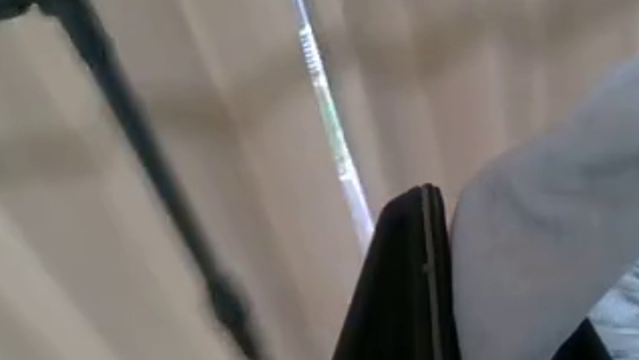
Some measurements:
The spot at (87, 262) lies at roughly 82.5cm from the camera.
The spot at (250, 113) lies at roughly 76.2cm from the camera.
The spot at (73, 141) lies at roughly 73.4cm from the camera.
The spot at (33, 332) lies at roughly 89.3cm from the camera.
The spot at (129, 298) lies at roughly 87.7cm from the camera.
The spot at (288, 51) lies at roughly 71.7cm from the camera.
